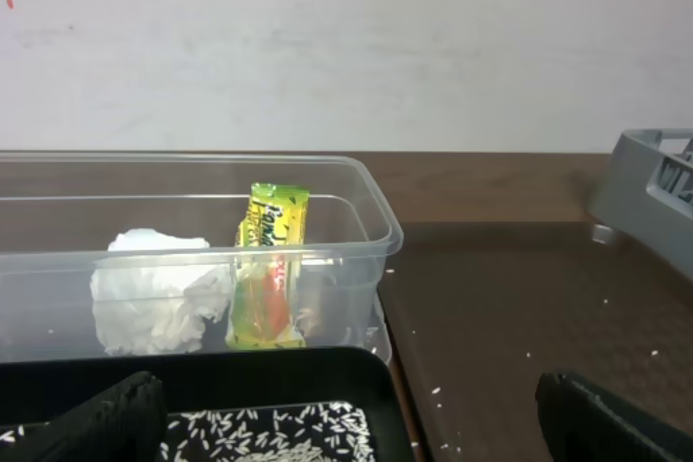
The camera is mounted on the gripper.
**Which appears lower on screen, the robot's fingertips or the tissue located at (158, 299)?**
the robot's fingertips

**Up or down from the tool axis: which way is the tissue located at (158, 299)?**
down

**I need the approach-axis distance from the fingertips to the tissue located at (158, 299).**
0.128 meters

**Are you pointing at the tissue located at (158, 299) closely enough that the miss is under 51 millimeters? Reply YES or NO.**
NO

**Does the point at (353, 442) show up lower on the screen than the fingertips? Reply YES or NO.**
YES

